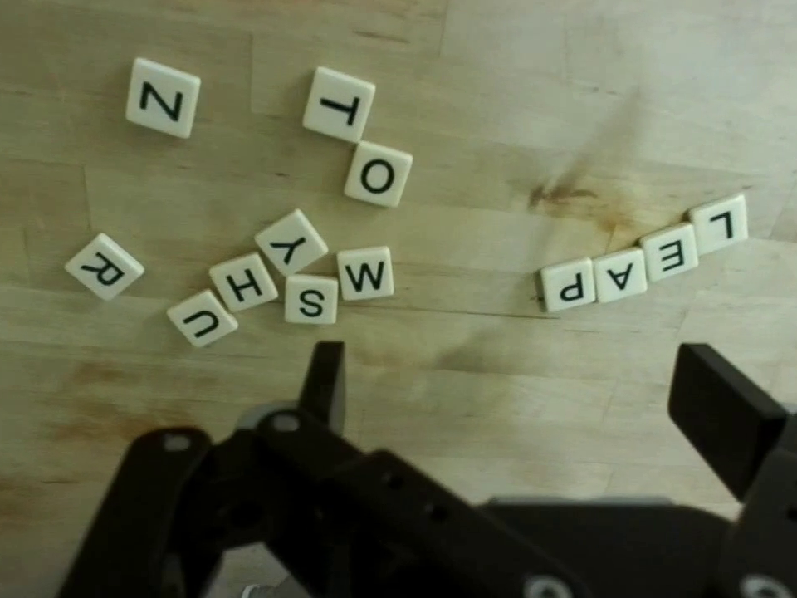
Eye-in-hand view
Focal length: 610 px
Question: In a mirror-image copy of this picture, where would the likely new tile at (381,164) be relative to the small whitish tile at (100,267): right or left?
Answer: Left

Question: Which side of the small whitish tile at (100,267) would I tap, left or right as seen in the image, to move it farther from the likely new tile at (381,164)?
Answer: Right

